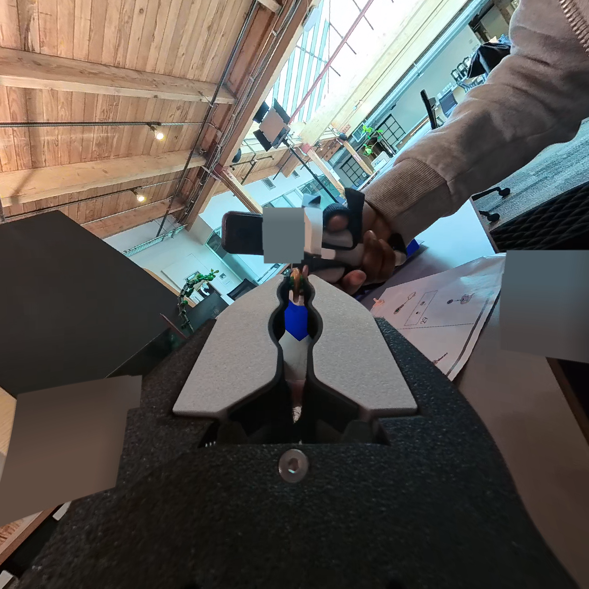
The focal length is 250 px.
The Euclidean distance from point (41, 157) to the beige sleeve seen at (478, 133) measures 4.19 m.
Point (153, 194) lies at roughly 4.83 m from the camera.
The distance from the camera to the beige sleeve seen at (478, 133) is 0.25 m.
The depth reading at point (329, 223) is 0.22 m.
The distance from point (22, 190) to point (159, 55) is 2.13 m.
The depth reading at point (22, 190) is 2.65 m.
